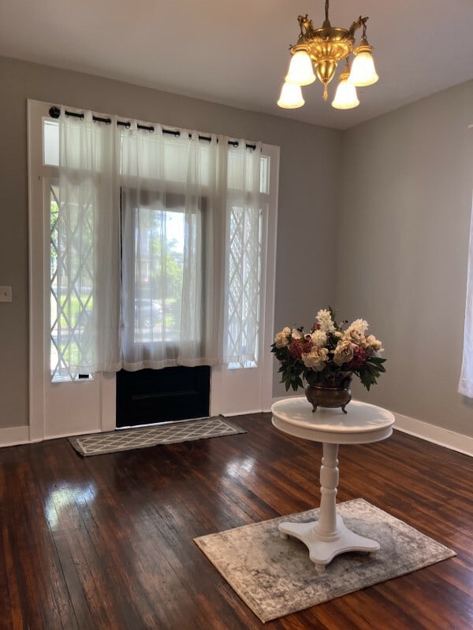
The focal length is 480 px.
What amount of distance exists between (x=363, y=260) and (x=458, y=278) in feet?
3.50

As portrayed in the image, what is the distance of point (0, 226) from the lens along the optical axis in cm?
343

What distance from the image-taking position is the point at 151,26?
2910 mm

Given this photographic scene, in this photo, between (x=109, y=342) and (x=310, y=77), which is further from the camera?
(x=109, y=342)

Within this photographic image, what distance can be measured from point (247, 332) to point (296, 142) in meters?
1.88

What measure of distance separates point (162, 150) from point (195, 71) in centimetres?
64

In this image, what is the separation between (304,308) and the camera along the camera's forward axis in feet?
15.6

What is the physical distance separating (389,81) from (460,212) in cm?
112

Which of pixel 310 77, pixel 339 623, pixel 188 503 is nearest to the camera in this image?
pixel 339 623

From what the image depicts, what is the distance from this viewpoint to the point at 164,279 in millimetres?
3914

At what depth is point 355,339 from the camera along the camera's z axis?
6.77 ft

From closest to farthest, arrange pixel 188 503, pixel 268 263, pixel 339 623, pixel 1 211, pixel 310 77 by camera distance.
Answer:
pixel 339 623, pixel 310 77, pixel 188 503, pixel 1 211, pixel 268 263

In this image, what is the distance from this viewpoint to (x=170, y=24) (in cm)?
287

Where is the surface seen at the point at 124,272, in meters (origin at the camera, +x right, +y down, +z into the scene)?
(-0.88, -0.34, 3.79)

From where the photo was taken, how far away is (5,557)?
2148 millimetres

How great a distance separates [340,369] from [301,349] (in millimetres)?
188

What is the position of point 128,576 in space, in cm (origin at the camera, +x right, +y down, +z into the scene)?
(-46, 110, 204)

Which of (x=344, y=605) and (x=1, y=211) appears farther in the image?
(x=1, y=211)

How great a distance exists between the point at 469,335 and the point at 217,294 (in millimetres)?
1981

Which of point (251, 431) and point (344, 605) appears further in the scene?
point (251, 431)

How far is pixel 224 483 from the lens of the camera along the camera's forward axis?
9.82 ft

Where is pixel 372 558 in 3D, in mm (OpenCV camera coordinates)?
(621, 1115, 2207)

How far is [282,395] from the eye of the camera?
4730mm
